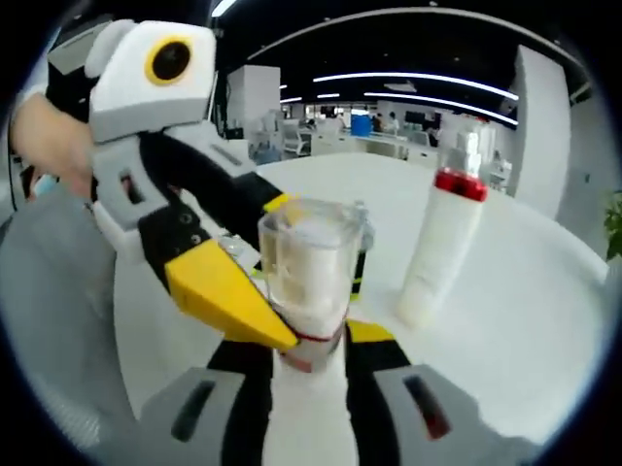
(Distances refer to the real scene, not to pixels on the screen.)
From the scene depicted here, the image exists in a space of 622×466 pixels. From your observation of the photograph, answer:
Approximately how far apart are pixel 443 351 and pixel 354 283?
0.113m

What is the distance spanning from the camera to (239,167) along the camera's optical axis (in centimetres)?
10.0

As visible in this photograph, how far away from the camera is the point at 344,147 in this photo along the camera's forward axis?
2.591m

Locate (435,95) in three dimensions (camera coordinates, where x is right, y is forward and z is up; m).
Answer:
(3.458, 3.796, 3.723)

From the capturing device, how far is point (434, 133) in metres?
3.581

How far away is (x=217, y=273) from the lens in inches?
2.40

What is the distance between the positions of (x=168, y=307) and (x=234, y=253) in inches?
4.27

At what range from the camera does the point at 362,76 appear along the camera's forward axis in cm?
398.0

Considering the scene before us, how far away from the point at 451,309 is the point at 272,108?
514.9cm

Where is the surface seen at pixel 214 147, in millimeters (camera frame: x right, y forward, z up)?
(-55, 102, 49)

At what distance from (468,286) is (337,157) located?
31.58 inches

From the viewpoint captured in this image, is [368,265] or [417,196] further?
[417,196]

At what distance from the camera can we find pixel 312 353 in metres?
0.079

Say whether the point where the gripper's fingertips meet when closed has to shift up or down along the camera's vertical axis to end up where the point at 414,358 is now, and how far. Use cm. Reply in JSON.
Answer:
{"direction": "down", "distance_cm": 4.5}

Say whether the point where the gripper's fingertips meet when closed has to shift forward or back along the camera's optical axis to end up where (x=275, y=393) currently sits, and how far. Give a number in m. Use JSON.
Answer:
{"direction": "back", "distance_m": 0.024}

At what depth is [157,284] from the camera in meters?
0.185

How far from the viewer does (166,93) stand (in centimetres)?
6.8

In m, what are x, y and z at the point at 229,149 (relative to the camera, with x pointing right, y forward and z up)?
(-0.047, 0.107, 0.049)

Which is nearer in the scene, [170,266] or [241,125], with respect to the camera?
[170,266]

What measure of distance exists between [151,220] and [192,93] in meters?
0.081

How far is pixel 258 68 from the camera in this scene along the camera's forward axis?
3529 millimetres

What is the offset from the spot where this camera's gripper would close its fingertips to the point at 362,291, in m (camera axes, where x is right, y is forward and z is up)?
(0.041, 0.062, -0.004)

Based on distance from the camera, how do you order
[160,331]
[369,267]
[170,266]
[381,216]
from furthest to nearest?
[381,216]
[369,267]
[160,331]
[170,266]

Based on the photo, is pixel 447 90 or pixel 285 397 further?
pixel 447 90

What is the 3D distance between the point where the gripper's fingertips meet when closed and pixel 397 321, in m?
0.076

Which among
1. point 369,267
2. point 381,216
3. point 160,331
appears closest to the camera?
point 160,331

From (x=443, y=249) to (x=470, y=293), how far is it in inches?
5.11
